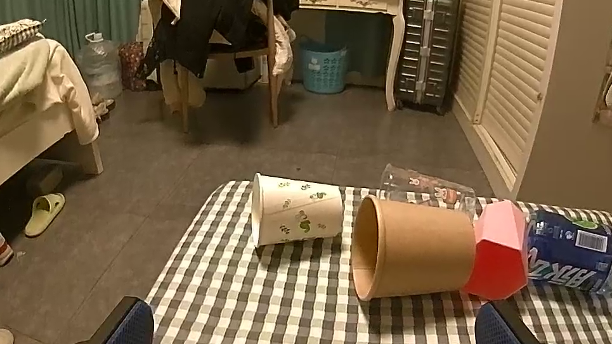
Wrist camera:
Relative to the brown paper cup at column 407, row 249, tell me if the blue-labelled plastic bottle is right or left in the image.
Right
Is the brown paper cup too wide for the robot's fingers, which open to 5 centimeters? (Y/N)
Y
